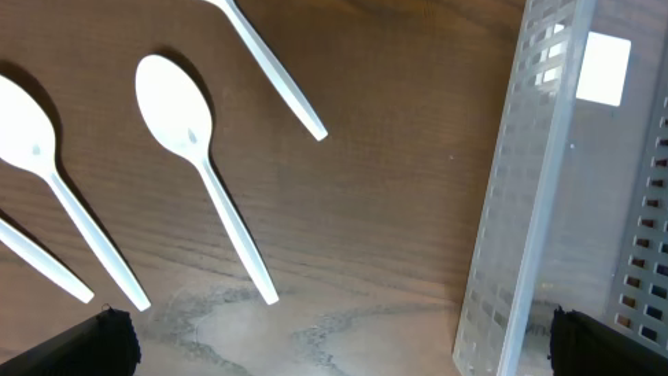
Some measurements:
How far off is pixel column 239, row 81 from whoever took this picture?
around 27.6 cm
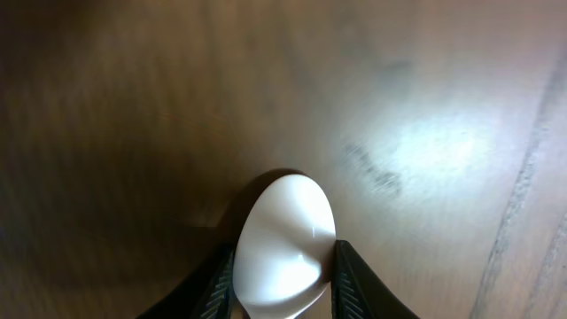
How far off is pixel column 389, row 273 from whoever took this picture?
around 10.6 cm
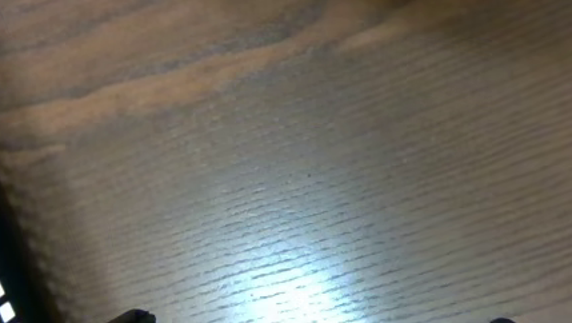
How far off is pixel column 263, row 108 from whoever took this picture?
around 20.4 cm
